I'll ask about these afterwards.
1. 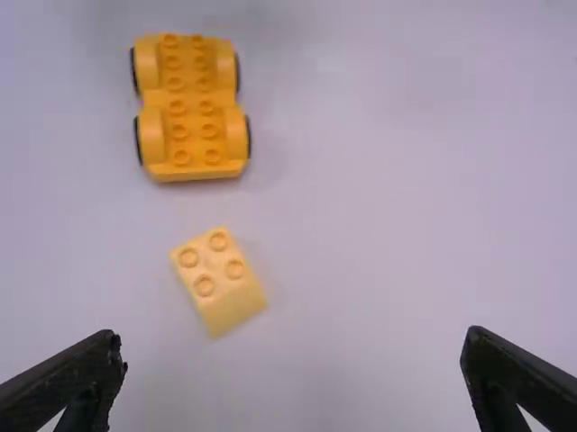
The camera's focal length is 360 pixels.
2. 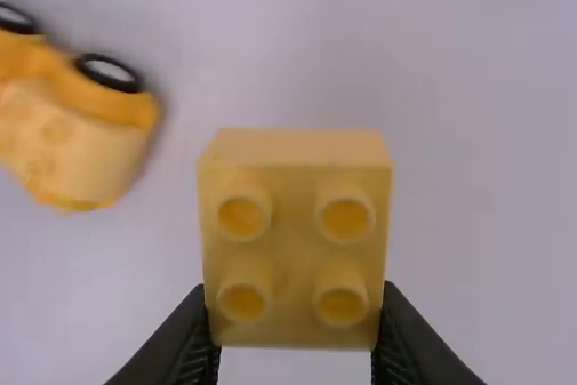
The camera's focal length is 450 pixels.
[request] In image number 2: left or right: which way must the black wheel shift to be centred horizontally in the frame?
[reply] right
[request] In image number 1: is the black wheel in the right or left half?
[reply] left
